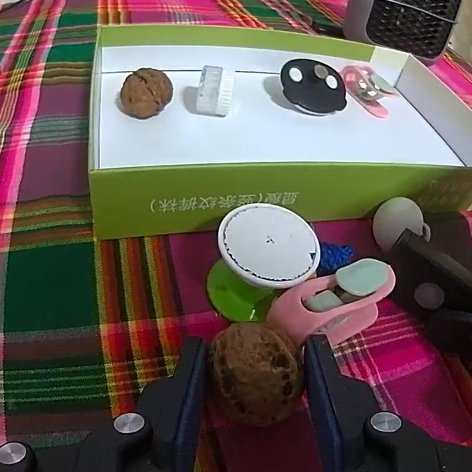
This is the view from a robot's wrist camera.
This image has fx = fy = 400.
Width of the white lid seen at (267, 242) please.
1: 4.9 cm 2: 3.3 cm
2

